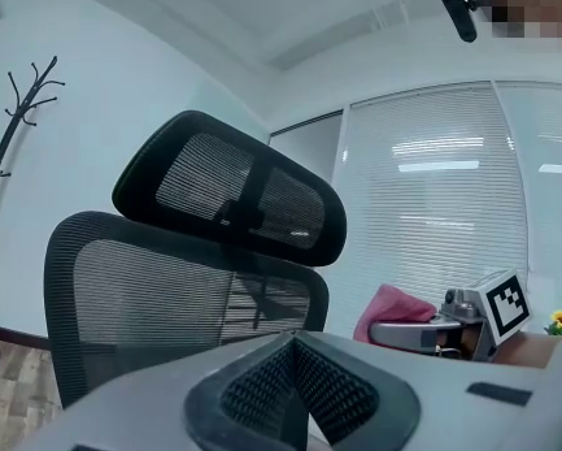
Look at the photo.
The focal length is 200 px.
<question>What depth would a depth sensor at the camera report for the pink cloth near x=399, y=303 (metres)? No need to be exact. Leave out the unit.</question>
<answer>0.19</answer>
<question>Estimate depth: the spot at x=419, y=87. (Unit: metres) No need to be exact. Leave out the unit.</question>
<answer>1.03</answer>
<question>is the spot at x=261, y=317 nearer to camera compared to the spot at x=138, y=72</question>
<answer>yes</answer>
<question>The spot at x=413, y=173 and the spot at x=312, y=79: which of them is farther from the lens?</question>
<answer>spot at x=312, y=79</answer>
<question>Straight-line distance, the pink cloth near x=399, y=303 to the spot at x=138, y=72 (metres)? No need to be exact. Leave out the unit.</question>
<answer>1.99</answer>
<question>Is the spot at x=252, y=85 farther from the camera than the spot at x=345, y=248, or is it the other way around?</question>
<answer>spot at x=252, y=85</answer>
<question>Estimate the distance that separates the spot at x=345, y=248 and the spot at x=252, y=85. (Unit: metres) No need to be exact. Leave out the unit.</question>
<answer>2.12</answer>
<question>How far do you reckon the spot at x=261, y=317 is from the spot at x=419, y=87 (metres)? No need to be exact. Leave out the unit.</question>
<answer>1.67</answer>
